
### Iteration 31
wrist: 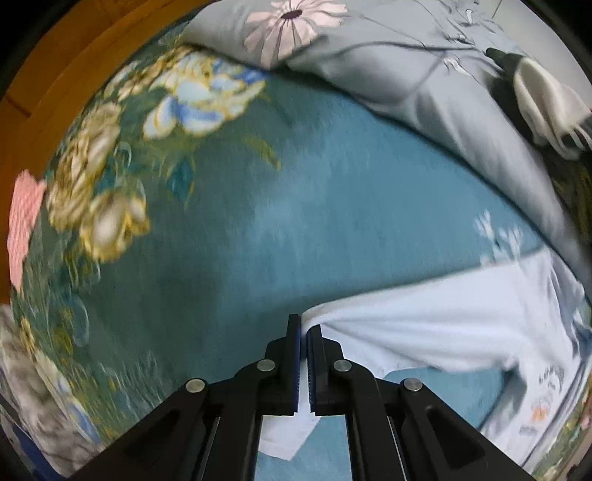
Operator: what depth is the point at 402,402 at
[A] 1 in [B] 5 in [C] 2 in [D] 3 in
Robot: [C]
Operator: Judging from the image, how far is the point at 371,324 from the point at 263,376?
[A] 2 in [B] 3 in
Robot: [B]
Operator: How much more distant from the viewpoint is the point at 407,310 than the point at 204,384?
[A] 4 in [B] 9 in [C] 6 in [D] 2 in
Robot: [D]
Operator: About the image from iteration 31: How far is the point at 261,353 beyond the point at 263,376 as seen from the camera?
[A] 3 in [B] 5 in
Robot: [A]
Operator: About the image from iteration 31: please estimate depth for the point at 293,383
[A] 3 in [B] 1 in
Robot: [A]

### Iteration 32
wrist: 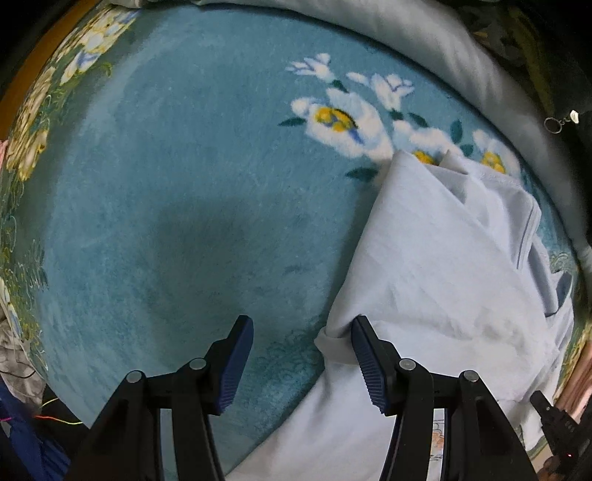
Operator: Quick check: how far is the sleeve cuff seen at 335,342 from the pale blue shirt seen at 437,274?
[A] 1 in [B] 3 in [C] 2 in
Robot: [B]
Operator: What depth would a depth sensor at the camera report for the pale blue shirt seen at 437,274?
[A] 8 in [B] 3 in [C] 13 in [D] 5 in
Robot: [D]
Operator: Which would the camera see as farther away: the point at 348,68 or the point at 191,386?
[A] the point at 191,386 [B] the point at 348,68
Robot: [B]
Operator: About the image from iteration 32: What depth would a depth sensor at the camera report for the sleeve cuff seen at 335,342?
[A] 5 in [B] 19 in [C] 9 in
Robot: [A]

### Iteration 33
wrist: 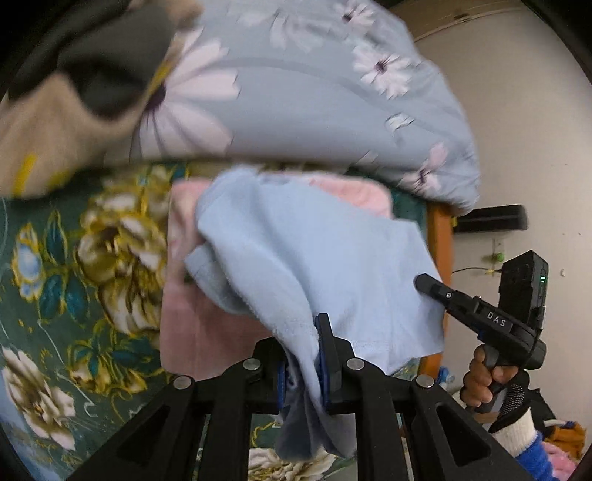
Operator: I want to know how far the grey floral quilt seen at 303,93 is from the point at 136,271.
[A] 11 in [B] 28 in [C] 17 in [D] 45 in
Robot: [A]
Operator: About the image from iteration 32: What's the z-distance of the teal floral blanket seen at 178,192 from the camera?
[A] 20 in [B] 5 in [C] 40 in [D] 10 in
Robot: [B]
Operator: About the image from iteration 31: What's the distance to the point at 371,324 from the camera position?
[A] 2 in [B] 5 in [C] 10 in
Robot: [B]
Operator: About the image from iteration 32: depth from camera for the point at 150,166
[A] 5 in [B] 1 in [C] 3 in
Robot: [A]
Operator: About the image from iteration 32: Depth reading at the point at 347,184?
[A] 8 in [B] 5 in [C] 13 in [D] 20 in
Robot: [B]
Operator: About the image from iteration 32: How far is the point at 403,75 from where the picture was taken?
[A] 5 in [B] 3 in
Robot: [A]
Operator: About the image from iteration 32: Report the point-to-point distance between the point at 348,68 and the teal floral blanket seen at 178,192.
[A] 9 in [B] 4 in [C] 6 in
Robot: [C]
